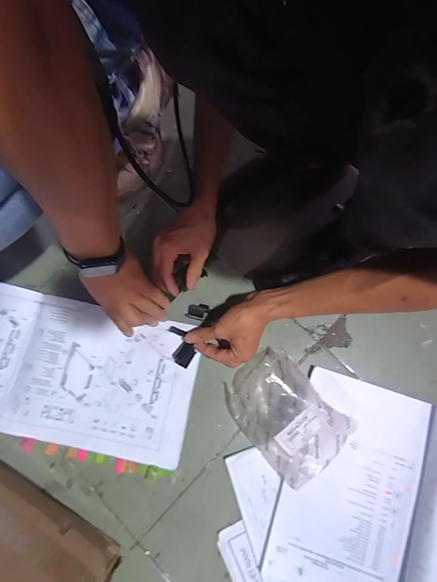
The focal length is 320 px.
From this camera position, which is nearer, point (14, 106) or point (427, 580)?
point (14, 106)

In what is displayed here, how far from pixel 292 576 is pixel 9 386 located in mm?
474

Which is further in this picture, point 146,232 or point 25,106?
point 146,232

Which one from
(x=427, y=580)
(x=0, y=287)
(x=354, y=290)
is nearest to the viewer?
(x=354, y=290)

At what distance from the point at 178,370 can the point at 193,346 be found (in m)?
0.045

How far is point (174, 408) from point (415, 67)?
0.467 meters

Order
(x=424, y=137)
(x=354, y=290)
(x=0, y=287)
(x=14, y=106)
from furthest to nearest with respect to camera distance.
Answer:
1. (x=0, y=287)
2. (x=354, y=290)
3. (x=14, y=106)
4. (x=424, y=137)

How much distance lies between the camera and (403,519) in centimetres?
44.4

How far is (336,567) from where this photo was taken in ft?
1.414

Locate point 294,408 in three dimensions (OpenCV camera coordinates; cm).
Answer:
(10.3, 15.9, 43.8)

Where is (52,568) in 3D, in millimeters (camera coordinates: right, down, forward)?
(-178, 299, 347)

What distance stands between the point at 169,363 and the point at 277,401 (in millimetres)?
174

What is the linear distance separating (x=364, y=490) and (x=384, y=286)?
0.316 meters

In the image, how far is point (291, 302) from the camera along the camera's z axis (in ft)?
1.347

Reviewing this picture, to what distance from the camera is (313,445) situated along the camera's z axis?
438 millimetres

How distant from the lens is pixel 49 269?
55.7 cm

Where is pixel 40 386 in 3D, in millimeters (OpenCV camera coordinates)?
(-265, 143, 482)

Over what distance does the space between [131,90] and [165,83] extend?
0.306 ft

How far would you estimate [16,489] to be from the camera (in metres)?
0.431

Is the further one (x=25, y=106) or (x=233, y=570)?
(x=233, y=570)

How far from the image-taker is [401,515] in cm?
44.6

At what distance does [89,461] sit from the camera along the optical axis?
1.567 feet

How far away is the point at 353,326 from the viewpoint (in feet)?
1.745
